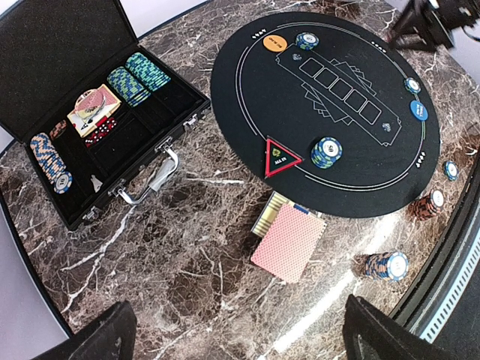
Input: Forward gap along the approach axis between gripper tips and the red triangle marker? A rough figure will do.
Output: 12 inches from the fingertips.
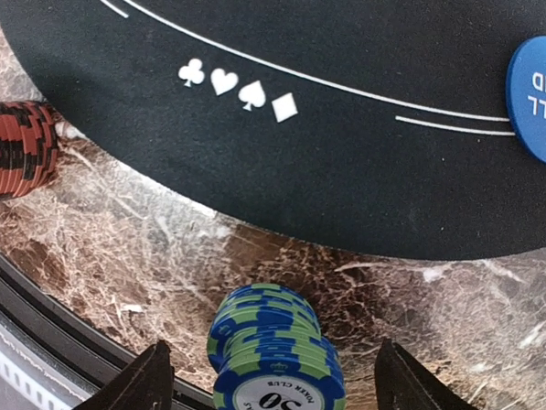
Input: Forward gap along the approach axis between gripper tips and the blue button disc? A rough figure will do.
Output: 1 inch from the fingertips.
